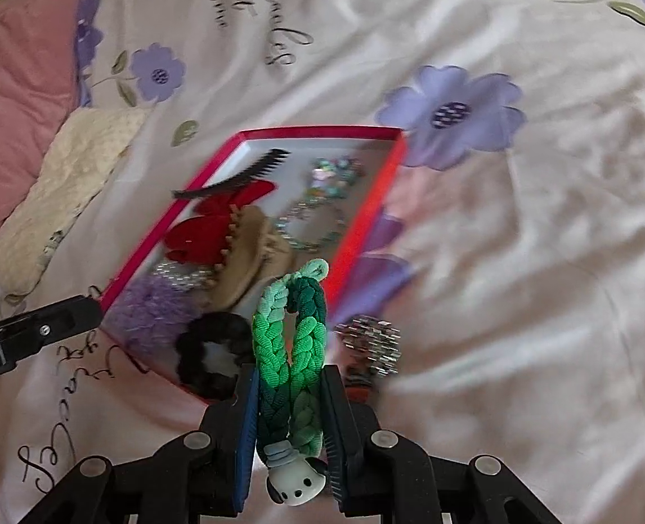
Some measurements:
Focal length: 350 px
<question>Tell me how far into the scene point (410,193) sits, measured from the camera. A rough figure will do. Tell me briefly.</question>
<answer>Point (410,193) sits about 30 centimetres away.</answer>
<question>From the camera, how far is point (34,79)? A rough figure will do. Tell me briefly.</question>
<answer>47 centimetres, roughly.</answer>
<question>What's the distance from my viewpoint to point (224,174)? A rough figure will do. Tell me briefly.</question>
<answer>It's about 39 centimetres away.</answer>
